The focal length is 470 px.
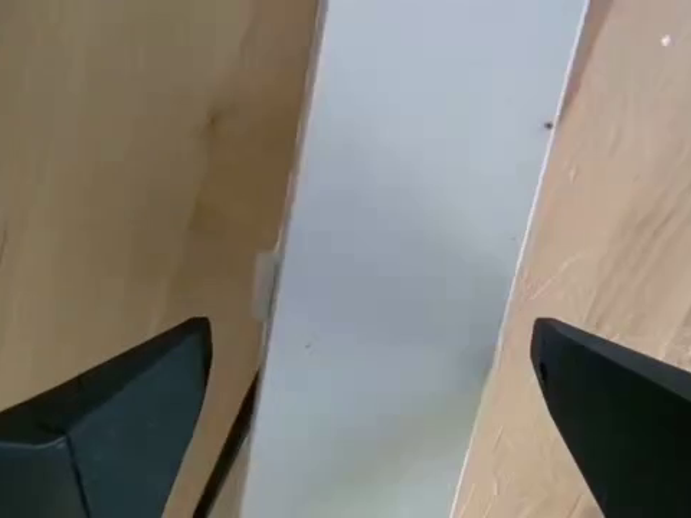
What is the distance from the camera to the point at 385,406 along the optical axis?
97mm

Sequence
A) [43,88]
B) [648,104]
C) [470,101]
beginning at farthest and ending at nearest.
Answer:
[648,104] → [43,88] → [470,101]

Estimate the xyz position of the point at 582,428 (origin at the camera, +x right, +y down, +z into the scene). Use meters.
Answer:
(0.045, 0.032, 0.089)

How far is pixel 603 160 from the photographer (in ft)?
0.495

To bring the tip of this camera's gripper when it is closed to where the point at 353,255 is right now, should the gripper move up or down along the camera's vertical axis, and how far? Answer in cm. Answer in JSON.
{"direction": "up", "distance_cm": 1.9}

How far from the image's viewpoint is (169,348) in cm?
8.2

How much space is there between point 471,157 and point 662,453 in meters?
0.057

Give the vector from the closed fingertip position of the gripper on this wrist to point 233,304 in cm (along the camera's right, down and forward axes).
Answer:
(-4.2, -0.5, 3.6)

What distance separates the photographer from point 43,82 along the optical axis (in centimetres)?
12.3

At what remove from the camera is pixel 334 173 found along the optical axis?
8.6cm

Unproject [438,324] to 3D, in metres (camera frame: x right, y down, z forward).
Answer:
(0.018, 0.013, 0.094)

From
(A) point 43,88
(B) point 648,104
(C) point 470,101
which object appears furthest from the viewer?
(B) point 648,104

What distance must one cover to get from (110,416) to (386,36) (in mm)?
76

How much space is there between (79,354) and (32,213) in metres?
0.045

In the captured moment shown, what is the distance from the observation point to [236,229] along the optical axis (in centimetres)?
14.0

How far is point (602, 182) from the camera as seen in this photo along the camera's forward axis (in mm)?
153

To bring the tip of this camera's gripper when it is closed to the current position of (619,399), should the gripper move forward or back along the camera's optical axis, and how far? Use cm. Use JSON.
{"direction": "back", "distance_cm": 3.0}

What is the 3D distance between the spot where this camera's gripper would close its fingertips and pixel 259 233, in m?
0.053

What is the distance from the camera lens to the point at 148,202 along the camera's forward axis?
134mm

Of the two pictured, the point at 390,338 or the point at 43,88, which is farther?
the point at 43,88

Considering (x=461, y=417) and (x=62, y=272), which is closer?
(x=461, y=417)

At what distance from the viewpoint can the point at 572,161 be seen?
0.150m

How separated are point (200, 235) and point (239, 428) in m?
0.066

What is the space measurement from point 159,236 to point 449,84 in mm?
94

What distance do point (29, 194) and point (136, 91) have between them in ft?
0.139

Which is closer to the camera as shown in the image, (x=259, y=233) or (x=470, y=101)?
(x=470, y=101)

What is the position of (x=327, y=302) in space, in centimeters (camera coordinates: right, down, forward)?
(-0.4, 0.9, 9.1)
